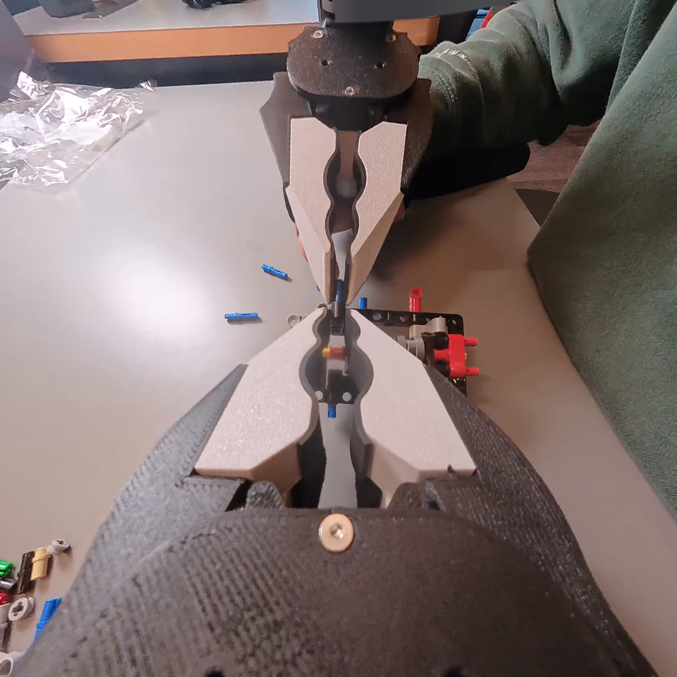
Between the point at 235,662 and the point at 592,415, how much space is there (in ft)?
0.701

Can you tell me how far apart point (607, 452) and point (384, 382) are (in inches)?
6.39

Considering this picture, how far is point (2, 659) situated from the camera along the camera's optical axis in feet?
0.380

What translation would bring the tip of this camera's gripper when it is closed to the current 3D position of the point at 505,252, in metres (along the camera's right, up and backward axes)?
(0.146, 0.061, -0.096)

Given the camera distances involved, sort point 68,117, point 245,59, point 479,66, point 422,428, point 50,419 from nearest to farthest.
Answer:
point 422,428
point 50,419
point 479,66
point 68,117
point 245,59

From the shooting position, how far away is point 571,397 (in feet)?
0.581

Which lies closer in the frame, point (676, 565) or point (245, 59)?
point (676, 565)

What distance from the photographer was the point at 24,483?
0.158 metres

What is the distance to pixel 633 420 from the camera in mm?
156

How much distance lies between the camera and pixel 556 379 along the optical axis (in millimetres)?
184

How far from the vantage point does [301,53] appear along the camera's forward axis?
157 millimetres

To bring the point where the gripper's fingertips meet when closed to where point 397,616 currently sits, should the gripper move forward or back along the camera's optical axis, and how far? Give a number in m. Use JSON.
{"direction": "back", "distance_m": 0.112}

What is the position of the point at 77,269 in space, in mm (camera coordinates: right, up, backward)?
(-230, 61, -250)

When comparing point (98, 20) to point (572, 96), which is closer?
point (572, 96)

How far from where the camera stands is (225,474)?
64 millimetres

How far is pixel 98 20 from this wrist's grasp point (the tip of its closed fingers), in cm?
74.6

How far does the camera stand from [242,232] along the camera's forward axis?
272 mm

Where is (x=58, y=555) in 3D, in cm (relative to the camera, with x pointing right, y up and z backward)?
(-13.8, -10.7, -14.0)

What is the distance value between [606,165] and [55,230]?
17.95 inches

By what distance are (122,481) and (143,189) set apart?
0.308 m

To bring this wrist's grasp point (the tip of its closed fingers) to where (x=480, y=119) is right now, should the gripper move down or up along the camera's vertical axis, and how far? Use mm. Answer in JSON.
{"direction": "up", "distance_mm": 185}

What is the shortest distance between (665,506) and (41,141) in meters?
0.663

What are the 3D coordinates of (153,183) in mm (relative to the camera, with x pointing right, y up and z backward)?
(-211, 176, -323)

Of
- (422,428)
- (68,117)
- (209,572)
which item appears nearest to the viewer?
(209,572)

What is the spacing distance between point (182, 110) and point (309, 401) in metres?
0.552

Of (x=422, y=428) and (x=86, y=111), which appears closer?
(x=422, y=428)

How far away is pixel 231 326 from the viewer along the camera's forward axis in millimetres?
213
